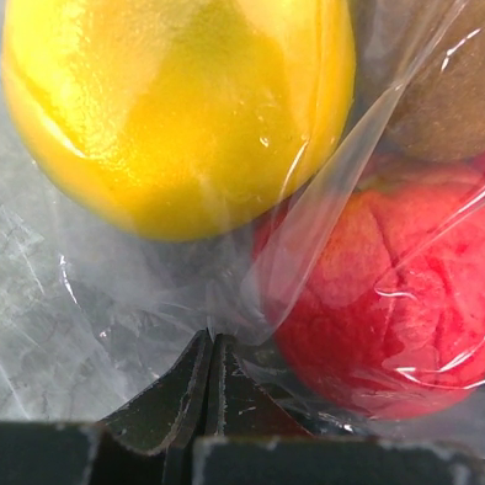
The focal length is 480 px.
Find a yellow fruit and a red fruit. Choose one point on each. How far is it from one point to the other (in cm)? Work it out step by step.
Yellow fruit: at (179, 107), depth ≈ 10.4 cm
Red fruit: at (400, 320), depth ≈ 11.3 cm
Gap across the image ≈ 6.9 cm
Depth gap = 11.3 − 10.4 = 0.9 cm
Distance = √(gap across the image² + depth gap²) = √(6.9² + 0.9²) = 7.0 cm
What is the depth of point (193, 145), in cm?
10.6
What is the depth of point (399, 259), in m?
0.114
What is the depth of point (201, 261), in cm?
15.3
